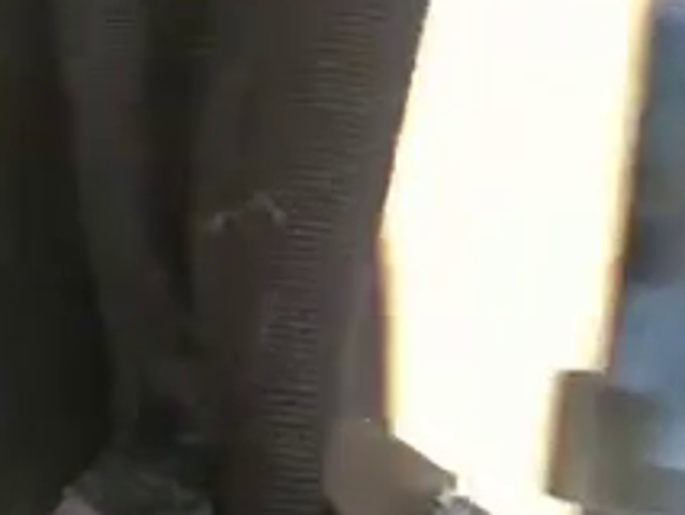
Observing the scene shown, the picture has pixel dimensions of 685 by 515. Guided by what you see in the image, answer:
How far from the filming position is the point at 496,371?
210mm

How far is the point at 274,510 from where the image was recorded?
79 millimetres

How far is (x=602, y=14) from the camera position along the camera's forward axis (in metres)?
0.243

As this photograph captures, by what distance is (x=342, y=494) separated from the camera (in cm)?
7.5

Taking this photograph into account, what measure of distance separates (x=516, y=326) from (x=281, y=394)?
0.430ft

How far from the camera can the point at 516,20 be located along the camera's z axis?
0.212 m

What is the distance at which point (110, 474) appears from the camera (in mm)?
75

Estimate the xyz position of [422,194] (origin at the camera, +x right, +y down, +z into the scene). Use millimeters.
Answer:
(13, -11, 188)

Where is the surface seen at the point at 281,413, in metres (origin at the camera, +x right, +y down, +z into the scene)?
(-0.005, 0.013, 0.087)

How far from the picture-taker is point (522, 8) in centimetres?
21.4

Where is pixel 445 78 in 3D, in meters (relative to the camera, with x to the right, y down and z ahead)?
(0.017, -0.032, 0.192)

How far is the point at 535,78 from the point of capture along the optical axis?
22.0 centimetres

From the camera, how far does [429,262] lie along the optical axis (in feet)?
0.624
